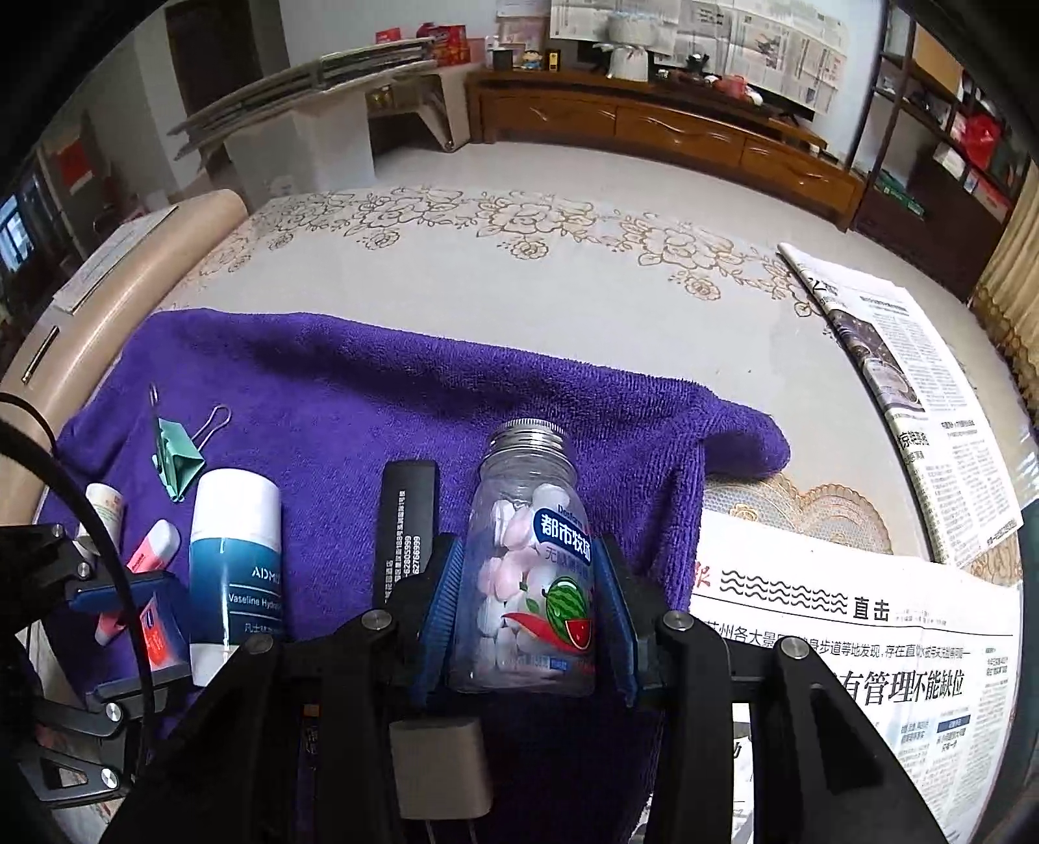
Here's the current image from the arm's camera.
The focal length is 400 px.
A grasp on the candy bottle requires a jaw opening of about 3.3 cm.
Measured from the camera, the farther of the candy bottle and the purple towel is the purple towel.
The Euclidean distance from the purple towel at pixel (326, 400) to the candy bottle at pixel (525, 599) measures 13.3 cm.
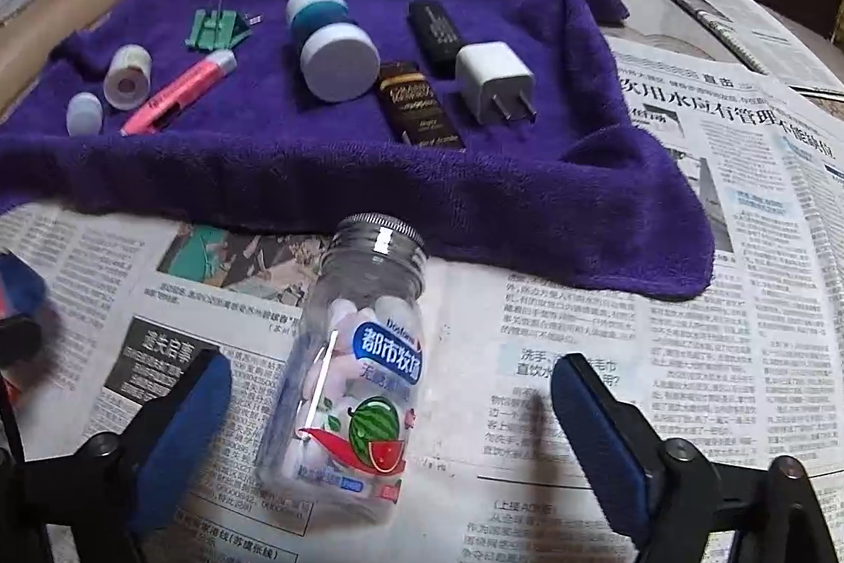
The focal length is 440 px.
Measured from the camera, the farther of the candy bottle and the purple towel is the purple towel.
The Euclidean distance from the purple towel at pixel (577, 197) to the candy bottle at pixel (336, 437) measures 9.8 cm.
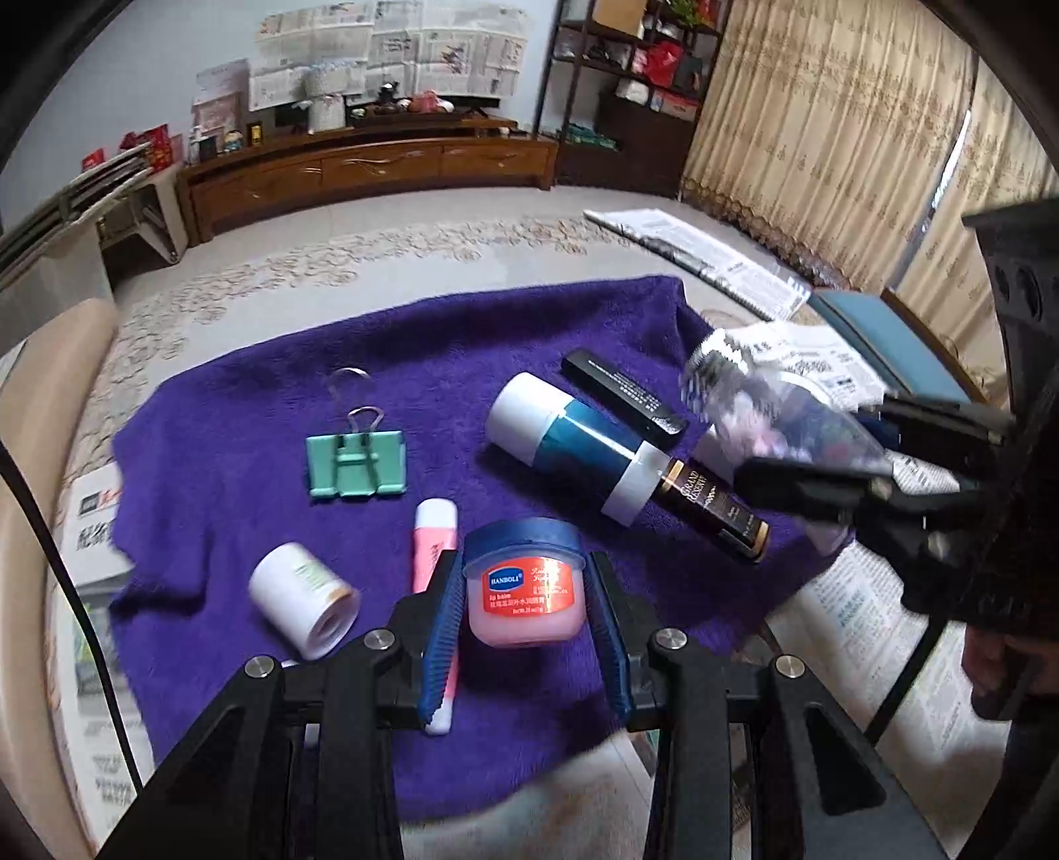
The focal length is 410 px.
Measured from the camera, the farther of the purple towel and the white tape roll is the purple towel.
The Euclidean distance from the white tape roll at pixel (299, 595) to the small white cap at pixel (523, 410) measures 11.1 cm.
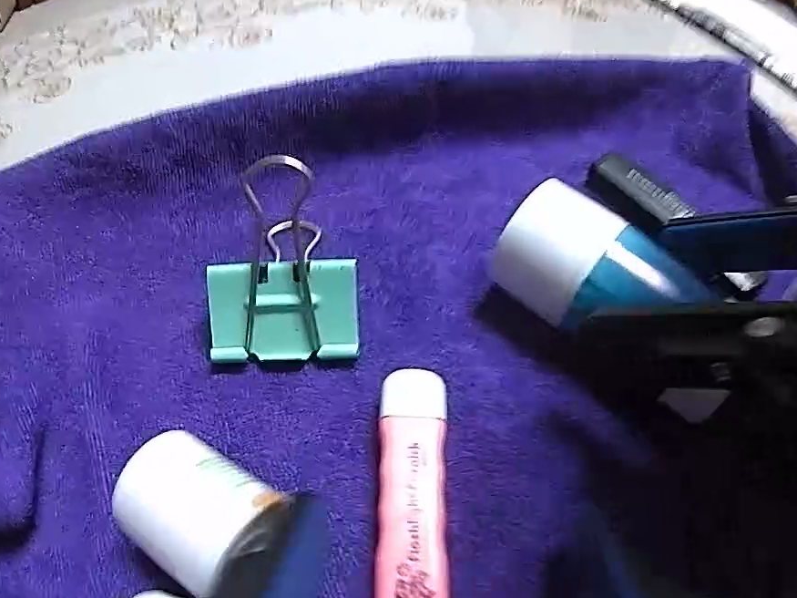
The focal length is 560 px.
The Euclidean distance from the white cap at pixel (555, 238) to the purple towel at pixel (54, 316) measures 14.9 cm.
